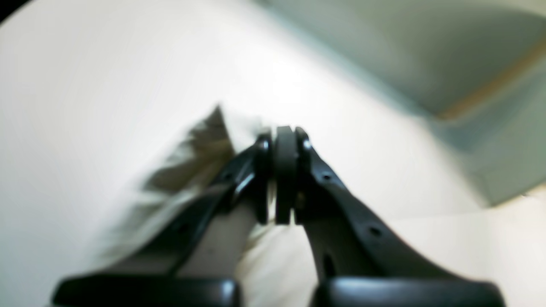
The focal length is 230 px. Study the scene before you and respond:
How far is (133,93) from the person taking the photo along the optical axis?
1.065 ft

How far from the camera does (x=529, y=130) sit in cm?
52.9

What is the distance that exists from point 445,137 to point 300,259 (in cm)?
64.7

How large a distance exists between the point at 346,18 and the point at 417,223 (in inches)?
20.05

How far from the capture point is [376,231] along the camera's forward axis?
0.062m

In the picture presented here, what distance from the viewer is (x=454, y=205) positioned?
0.501 m

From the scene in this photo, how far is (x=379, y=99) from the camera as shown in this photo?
0.649m

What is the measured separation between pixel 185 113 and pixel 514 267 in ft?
2.237

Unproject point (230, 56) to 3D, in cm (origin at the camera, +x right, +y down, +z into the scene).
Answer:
(-9.4, -19.7, 45.9)

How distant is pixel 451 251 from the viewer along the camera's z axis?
409mm

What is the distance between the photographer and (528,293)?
0.423 meters

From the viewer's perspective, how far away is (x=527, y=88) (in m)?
0.558

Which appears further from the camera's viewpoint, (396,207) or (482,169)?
(482,169)

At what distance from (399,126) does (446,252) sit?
1.047 ft

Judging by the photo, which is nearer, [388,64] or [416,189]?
[416,189]

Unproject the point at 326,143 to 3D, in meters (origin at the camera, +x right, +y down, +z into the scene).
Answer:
(0.091, -0.023, 0.434)

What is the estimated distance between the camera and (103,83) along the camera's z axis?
1.036 ft

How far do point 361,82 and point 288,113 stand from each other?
0.347 metres

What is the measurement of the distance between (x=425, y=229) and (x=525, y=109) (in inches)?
16.93

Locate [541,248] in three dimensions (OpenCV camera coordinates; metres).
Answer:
(0.628, 0.222, 0.536)

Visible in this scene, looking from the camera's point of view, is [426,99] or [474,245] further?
[426,99]
